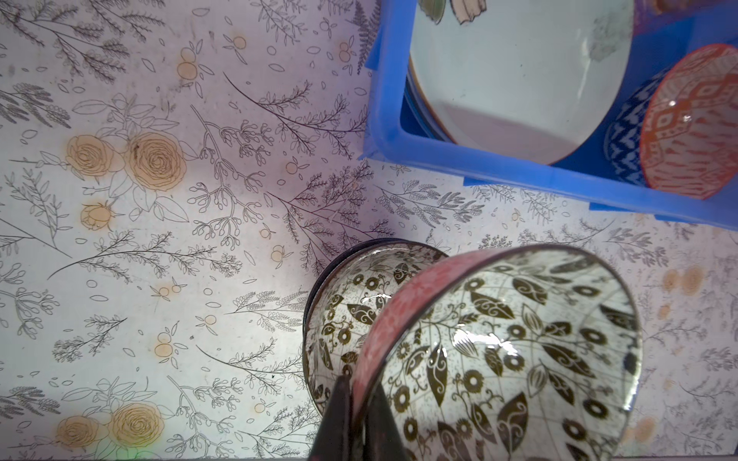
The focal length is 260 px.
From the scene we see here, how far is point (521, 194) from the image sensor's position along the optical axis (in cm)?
26.2

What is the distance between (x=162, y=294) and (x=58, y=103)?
5.45 inches

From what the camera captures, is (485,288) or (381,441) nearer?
(381,441)

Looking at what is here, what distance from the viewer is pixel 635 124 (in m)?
0.211

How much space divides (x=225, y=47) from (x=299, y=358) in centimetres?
24.3

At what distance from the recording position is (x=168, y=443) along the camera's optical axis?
22.4 cm

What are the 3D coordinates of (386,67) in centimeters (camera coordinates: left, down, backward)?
(-1.3, -7.7, -12.2)

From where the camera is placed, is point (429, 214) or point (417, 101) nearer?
point (417, 101)

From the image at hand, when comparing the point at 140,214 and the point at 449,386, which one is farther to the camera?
the point at 140,214

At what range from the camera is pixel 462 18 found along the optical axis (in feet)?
0.622

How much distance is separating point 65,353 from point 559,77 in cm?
44.3

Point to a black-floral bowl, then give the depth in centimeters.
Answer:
[519,359], 13.3 centimeters

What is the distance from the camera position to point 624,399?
10.3 centimetres

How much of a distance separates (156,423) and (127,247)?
143mm

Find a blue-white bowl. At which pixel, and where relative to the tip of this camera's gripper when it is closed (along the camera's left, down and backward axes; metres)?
(623,135), offset (-0.229, -0.137, -0.128)

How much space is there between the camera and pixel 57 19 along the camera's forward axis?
0.552 feet

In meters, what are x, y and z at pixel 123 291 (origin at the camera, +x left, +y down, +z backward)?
(0.181, 0.035, -0.199)

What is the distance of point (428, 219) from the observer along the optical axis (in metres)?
0.245

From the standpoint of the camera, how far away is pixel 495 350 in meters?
0.137
